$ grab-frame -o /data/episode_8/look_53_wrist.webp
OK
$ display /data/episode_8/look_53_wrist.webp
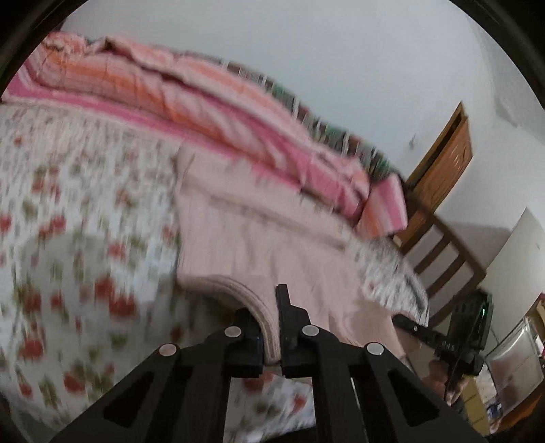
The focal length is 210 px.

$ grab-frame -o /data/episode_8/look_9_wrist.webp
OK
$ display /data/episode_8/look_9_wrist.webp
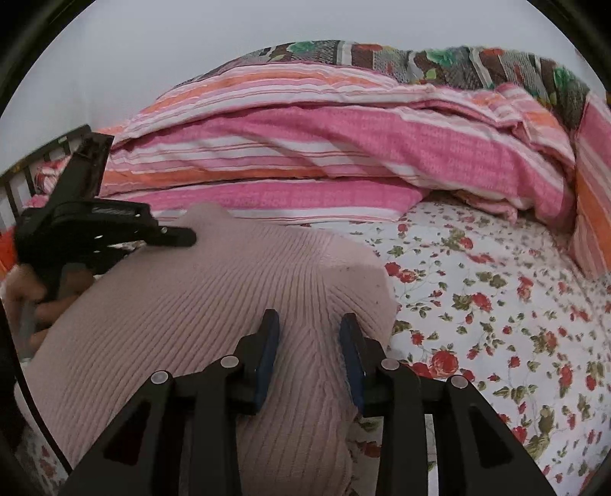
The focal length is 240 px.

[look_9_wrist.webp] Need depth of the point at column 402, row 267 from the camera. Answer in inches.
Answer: approximately 7.8 inches
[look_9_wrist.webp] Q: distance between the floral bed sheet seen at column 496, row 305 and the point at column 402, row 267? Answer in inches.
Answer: approximately 3.7 inches
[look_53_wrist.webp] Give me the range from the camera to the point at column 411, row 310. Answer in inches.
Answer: approximately 19.8 inches
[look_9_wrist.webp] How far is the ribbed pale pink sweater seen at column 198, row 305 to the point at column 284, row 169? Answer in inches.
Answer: approximately 9.3 inches
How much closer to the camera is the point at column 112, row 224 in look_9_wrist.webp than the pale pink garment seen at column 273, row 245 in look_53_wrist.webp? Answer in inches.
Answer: 5.4 inches
